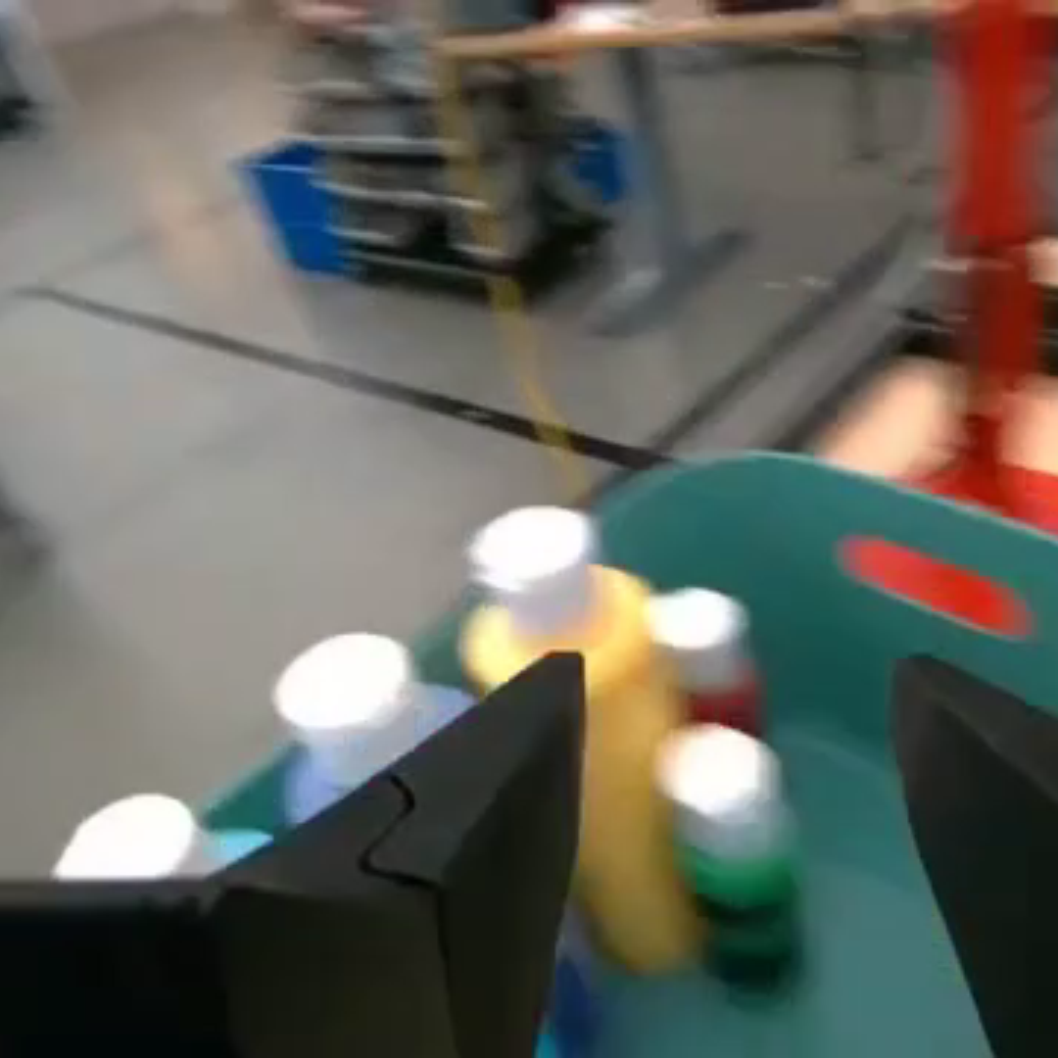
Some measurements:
Question: Suppose something hits the red bottle @ column 697, row 618 on the side next to the white cap @ column 536, row 545. Does the red bottle @ column 697, row 618 move left or right in the image?
Answer: right

Question: Which direction, left or right as seen by the camera, moves the red bottle @ column 697, row 618 horizontally farther from the white cap @ column 536, row 545?
Answer: right

